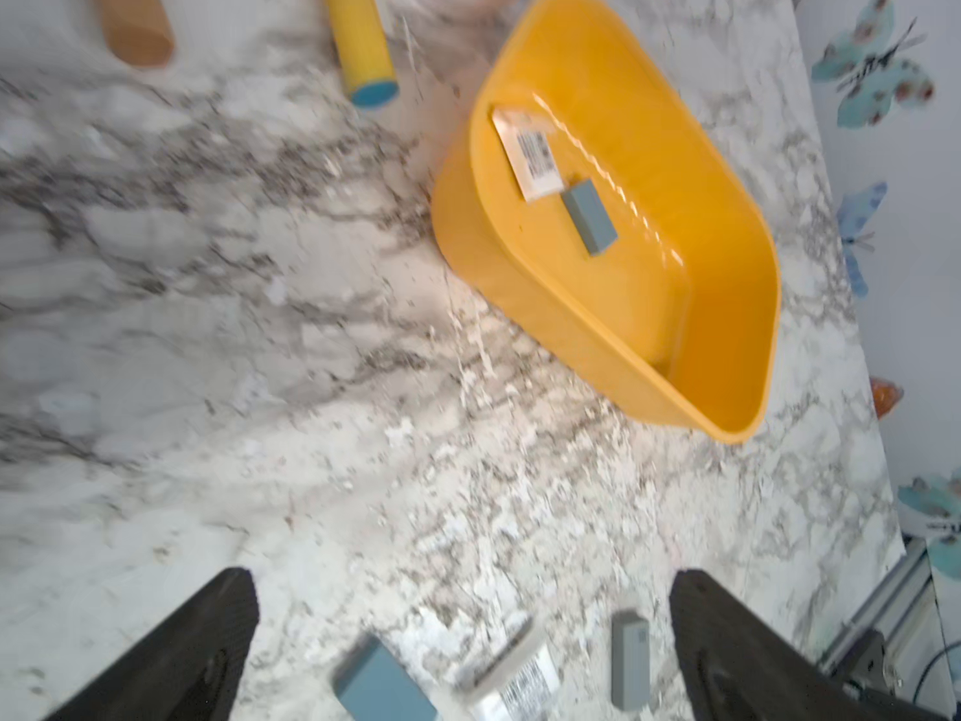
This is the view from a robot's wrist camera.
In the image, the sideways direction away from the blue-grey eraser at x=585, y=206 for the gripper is left.
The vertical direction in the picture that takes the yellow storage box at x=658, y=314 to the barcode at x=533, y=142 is up.
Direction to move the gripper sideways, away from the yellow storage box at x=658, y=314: left.
